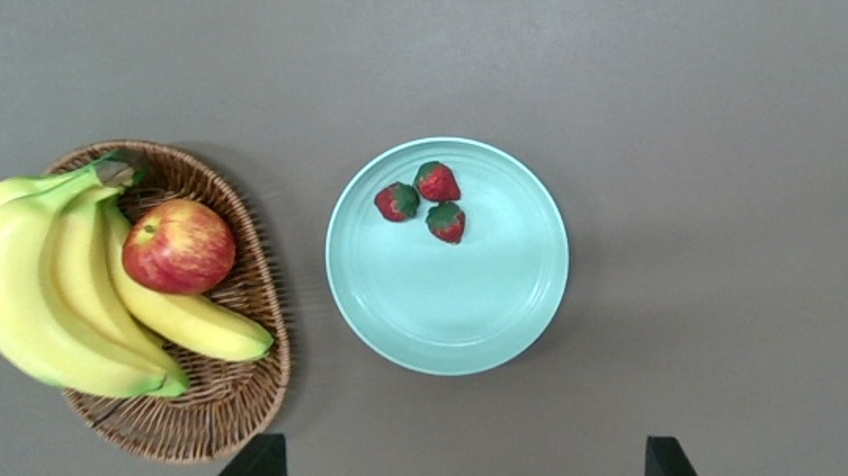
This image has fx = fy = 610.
To point right at the strawberry @ x=436, y=185, I need to shift 5 cm left and 6 cm up.
To point right at the apple @ x=179, y=251, I need to shift 23 cm left and 1 cm up.
The plain mint-green plate @ x=444, y=307 lies to the gripper's left.
The left-right offset of the wicker basket @ x=231, y=401 with respect to the end effector is 23 cm left.
The forward offset of the apple @ x=179, y=251 from the gripper's fingertips along the tool axis is 28 cm.
